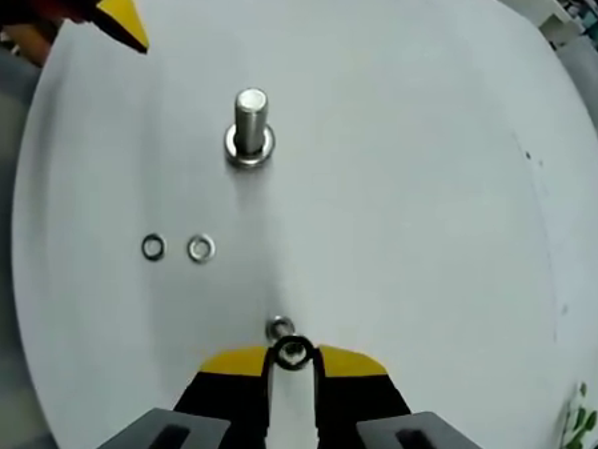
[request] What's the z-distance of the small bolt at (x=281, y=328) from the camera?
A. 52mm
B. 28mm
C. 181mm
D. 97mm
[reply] C
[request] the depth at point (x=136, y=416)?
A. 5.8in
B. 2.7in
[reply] A
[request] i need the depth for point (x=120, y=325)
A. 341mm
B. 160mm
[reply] B
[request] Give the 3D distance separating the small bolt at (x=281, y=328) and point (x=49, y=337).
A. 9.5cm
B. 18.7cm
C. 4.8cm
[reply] B
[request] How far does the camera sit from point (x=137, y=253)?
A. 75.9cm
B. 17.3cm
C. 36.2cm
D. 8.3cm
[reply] B
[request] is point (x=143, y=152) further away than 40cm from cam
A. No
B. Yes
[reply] A
